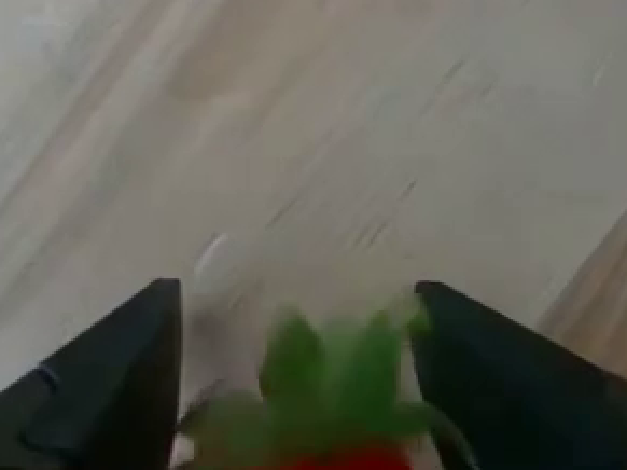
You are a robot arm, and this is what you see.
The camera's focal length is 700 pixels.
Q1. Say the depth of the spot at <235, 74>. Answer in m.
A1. 0.109

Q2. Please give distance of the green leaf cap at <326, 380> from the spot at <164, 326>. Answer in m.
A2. 0.028

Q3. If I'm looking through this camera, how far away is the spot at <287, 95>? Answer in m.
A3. 0.110

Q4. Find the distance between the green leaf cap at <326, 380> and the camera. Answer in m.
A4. 0.106

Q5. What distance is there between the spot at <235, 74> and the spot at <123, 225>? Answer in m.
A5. 0.030

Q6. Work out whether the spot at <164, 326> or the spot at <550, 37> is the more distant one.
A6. spot at <550, 37>

